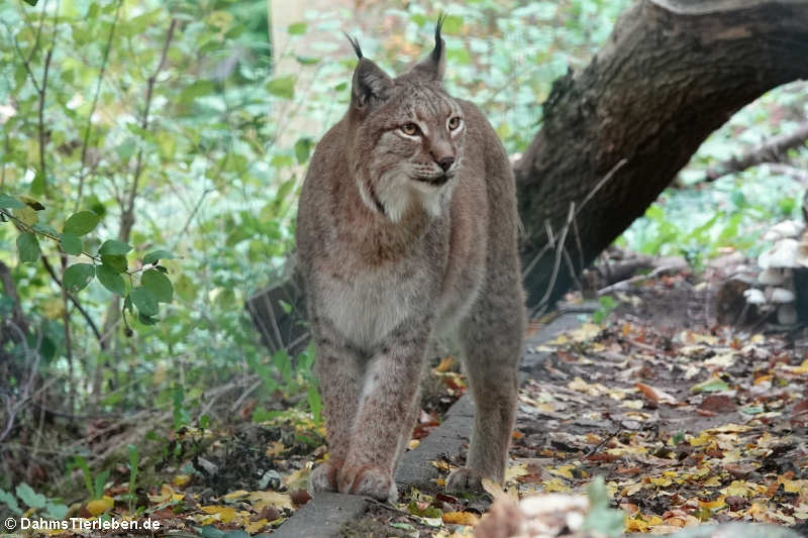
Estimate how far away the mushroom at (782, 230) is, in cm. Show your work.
Endpoints: (765, 234), (805, 227)
Actual size ≈ 27.2 cm
Size in pixels = √((805 − 765)² + (234 − 227)²) = 41 px
Focal length ≈ 2050 px
Distance from the camera = focal length × actual size ÷ size in pixels = 2050 × 27.2 ÷ 41 = 1360.0 cm
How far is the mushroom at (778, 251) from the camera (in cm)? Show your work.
Endpoints: (759, 256), (797, 256)
Actual size ≈ 24.5 cm
Size in pixels = 797 − 759 = 38 px
Distance from the camera = focal length × actual size ÷ size in pixels = 2050 × 24.5 ÷ 38 = 1321.7 cm
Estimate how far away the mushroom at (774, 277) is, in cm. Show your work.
Endpoints: (757, 276), (789, 276)
Actual size ≈ 20.6 cm
Size in pixels = 789 − 757 = 32 px
Distance from the camera = focal length × actual size ÷ size in pixels = 2050 × 20.6 ÷ 32 = 1319.7 cm
